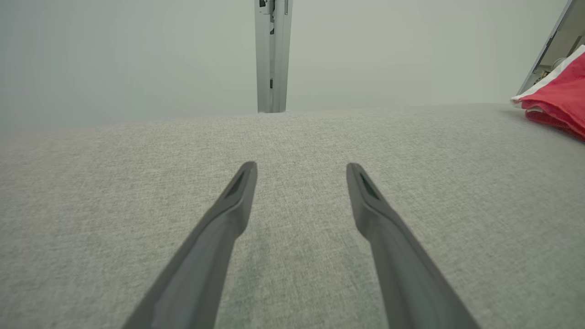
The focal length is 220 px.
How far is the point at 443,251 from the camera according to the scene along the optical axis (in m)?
0.123

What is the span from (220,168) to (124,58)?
44.8 cm

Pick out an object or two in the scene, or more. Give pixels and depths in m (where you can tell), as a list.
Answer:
- metal post (273, 55): 0.527 m
- garment (560, 92)

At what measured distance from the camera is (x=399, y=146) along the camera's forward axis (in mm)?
217

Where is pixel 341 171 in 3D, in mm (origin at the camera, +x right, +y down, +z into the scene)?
(39, 11, 177)

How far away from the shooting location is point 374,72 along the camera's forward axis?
2.044ft

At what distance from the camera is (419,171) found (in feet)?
0.604

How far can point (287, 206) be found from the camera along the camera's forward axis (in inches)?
5.62

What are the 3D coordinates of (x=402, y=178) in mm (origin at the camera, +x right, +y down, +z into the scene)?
(86, 17, 173)

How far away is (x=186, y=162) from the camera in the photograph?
174 mm

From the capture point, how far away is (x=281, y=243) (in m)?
0.121

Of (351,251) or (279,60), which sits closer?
(351,251)

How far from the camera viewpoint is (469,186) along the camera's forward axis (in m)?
0.171

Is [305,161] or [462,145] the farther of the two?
[462,145]

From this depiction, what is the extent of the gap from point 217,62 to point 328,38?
270 mm

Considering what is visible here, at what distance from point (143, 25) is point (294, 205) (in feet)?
1.625

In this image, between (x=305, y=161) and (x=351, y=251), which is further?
(x=305, y=161)

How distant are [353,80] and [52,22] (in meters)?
0.656
